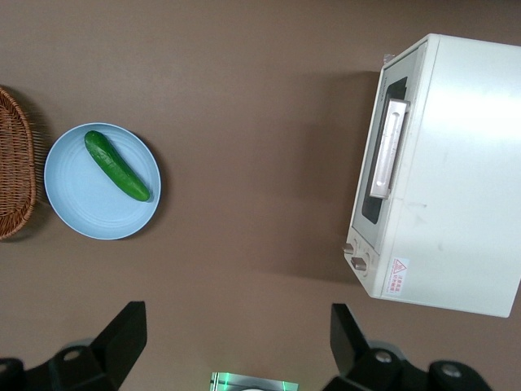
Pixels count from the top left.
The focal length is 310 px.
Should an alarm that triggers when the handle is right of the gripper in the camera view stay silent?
No.

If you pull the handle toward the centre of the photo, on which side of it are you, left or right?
Left.

